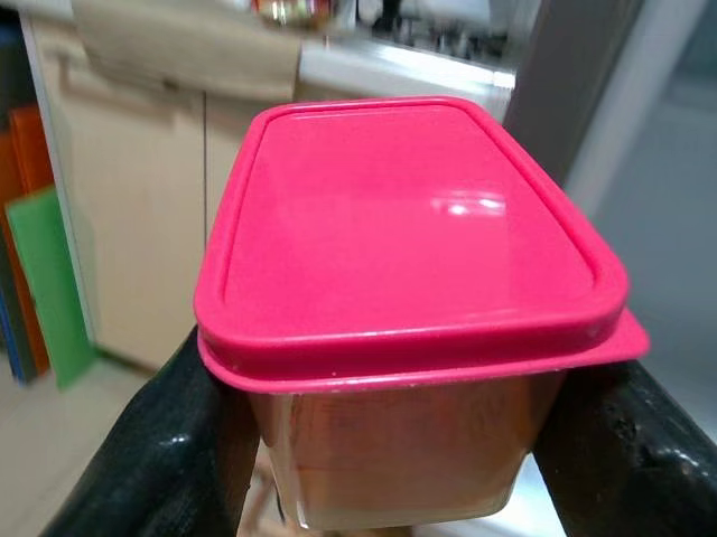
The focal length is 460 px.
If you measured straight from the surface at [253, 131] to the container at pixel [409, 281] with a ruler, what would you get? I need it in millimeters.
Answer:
Somewhere around 61mm.
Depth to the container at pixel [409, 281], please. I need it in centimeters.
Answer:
Looks like 6.6cm.
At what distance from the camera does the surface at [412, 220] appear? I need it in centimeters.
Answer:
7.8cm or so.
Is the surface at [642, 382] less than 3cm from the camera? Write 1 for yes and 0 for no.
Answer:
0
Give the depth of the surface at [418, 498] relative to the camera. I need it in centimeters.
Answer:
Estimated at 9.0cm.
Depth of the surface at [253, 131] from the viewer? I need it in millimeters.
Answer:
I'd estimate 106mm.
